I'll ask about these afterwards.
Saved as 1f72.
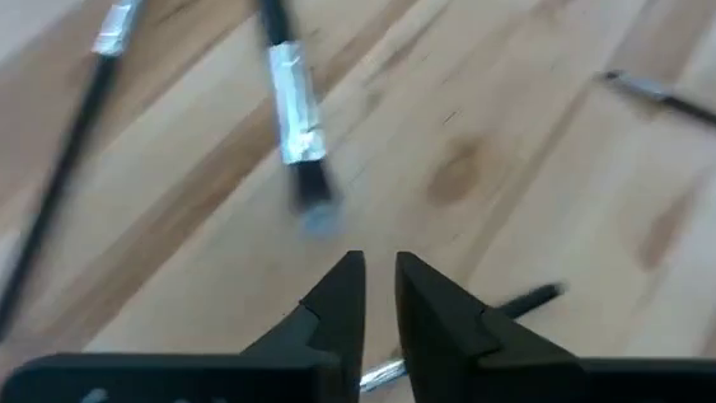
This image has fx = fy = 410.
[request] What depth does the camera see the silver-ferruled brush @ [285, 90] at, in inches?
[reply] 6.5
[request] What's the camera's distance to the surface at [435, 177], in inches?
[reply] 7.1
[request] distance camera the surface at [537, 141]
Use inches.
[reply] 7.7
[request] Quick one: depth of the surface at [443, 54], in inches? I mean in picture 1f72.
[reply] 7.4
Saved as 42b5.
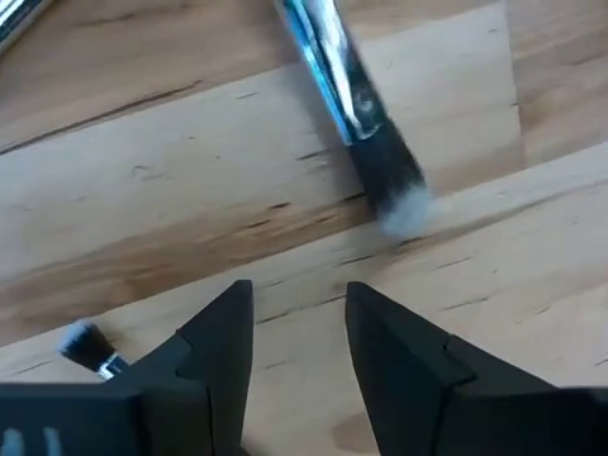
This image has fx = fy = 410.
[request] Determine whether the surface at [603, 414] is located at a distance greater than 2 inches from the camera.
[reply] Nope
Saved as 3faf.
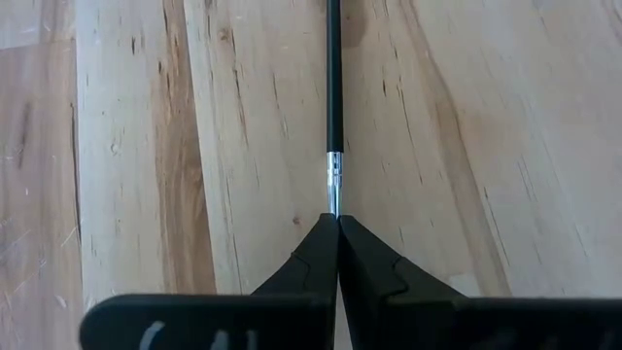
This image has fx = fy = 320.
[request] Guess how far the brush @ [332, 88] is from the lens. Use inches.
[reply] 4.6
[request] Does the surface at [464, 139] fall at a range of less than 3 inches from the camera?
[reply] Nope
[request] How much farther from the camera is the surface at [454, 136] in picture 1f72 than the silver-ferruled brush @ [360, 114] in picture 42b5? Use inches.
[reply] 3.3
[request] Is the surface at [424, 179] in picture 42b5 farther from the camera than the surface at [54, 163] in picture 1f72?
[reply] Nope
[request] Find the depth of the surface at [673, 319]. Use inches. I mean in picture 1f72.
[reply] 8.1
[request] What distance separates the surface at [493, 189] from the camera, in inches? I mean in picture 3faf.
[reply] 4.6
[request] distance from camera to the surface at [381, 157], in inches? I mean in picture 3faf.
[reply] 4.7
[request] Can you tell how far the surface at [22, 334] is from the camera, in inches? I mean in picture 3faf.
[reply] 4.3
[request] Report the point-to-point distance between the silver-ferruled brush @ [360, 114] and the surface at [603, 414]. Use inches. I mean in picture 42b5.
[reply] 3.0
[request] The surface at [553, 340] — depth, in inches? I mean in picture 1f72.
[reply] 7.3
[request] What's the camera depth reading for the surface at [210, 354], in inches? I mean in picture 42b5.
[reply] 2.5
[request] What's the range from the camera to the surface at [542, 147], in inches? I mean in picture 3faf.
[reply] 4.7
